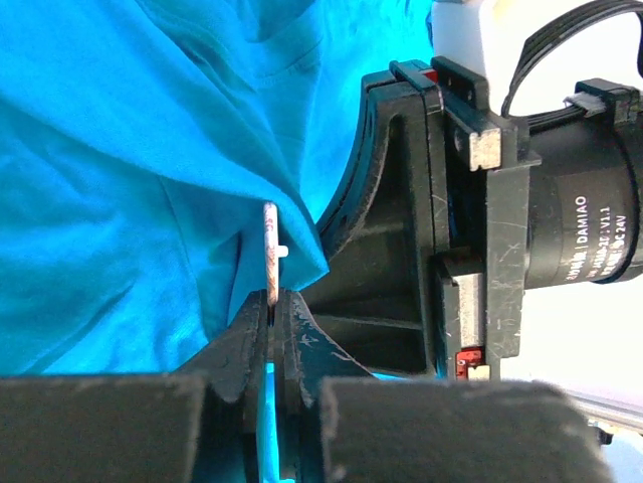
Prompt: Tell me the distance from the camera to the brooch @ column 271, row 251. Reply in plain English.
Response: I'd say 0.126 m.

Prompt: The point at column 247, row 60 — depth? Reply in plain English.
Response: 0.201 m or so.

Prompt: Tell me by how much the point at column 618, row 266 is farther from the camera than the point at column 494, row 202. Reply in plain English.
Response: My estimate is 0.024 m.

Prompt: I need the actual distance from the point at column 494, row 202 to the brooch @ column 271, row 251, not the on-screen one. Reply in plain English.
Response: Estimated: 0.060 m.

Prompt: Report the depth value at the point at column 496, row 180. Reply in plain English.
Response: About 0.106 m from the camera.

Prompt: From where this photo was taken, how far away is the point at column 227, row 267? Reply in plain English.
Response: The depth is 0.197 m.

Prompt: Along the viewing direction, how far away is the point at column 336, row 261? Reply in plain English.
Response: About 0.147 m from the camera.

